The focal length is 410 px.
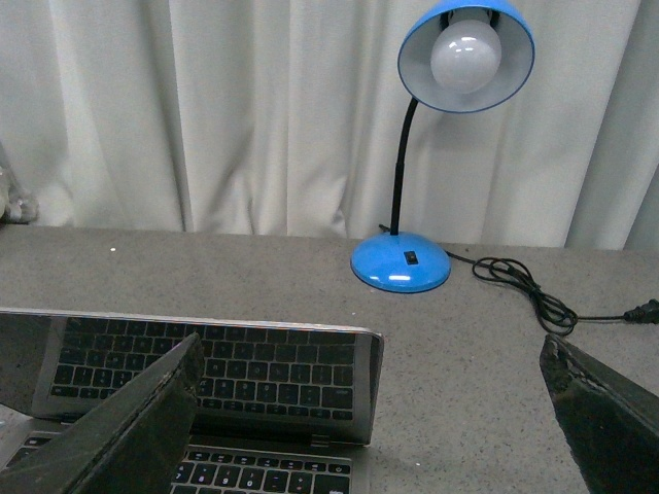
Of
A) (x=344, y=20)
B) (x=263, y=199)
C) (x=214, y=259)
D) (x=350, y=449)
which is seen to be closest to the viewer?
(x=350, y=449)

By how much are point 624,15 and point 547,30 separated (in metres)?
0.079

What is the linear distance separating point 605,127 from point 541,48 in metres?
0.150

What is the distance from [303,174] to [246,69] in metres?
0.164

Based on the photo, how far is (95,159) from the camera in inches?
24.06

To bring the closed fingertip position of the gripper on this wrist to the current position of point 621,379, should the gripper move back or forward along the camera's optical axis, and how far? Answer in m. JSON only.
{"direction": "back", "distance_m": 0.018}

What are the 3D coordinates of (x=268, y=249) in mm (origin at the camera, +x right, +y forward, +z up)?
(-96, 633, 4)

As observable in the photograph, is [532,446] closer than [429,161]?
Yes

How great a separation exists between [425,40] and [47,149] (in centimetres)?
64.2

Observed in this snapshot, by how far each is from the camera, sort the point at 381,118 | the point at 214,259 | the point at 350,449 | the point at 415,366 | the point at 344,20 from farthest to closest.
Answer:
the point at 214,259 > the point at 381,118 > the point at 344,20 > the point at 415,366 > the point at 350,449

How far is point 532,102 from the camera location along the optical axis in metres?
0.545

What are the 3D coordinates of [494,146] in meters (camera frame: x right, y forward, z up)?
(0.231, 0.575, 0.149)

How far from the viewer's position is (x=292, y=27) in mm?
495

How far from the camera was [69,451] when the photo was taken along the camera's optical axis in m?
0.062

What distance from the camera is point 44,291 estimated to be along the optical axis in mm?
544

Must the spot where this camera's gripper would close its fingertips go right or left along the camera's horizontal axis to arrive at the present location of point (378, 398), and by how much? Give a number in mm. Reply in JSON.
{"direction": "right", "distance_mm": 38}

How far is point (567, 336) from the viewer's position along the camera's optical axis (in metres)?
0.465

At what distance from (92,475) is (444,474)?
33.0 cm

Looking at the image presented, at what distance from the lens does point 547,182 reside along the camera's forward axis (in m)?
0.593

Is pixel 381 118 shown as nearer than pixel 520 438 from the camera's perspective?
No

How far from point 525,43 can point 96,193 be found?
62.4cm

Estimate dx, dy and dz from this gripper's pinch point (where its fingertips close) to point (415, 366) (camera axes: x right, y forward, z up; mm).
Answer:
(80, 326, -97)

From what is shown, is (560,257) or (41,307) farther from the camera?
(560,257)

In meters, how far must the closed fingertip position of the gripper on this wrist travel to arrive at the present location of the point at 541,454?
0.329

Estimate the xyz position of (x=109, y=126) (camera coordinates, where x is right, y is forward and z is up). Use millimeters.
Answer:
(-314, 579, 180)

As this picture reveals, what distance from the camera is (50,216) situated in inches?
28.93

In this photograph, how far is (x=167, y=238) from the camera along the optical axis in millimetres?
662
